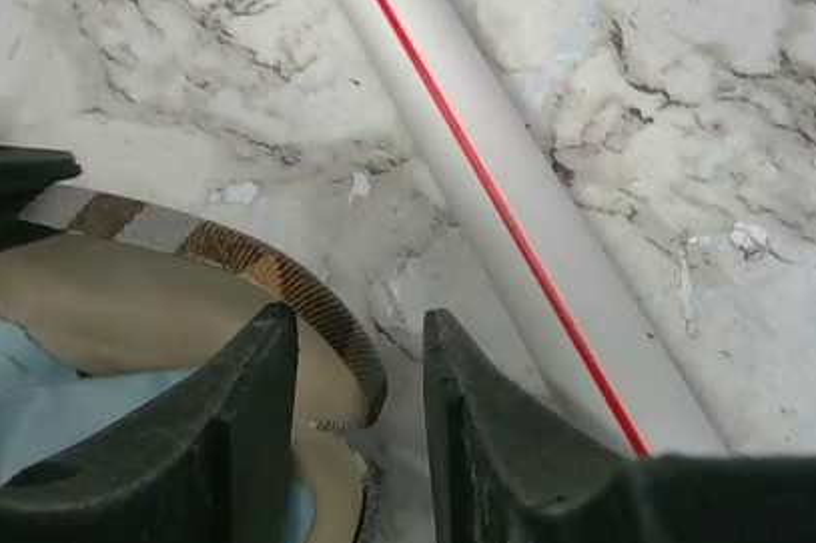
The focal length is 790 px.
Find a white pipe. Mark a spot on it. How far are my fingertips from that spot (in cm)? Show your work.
Where the fingertips would meet: pixel (356, 329), depth ≈ 14.9 cm
White pipe: pixel (570, 305), depth ≈ 16.0 cm
Forward = object depth - fingertip depth = 16.0 - 14.9 = 1.1 cm
Right of the fingertips ≈ 4.3 cm
Down from the fingertips ≈ -0.3 cm
Distance = √(forward² + right² + down²) = √(1.1² + 4.3² + (-0.3)²) = 4.4 cm
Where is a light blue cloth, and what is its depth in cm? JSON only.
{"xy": [13, 405], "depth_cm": 20.5}
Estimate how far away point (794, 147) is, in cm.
17.1
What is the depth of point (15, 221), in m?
0.171
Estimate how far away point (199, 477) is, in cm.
8.4
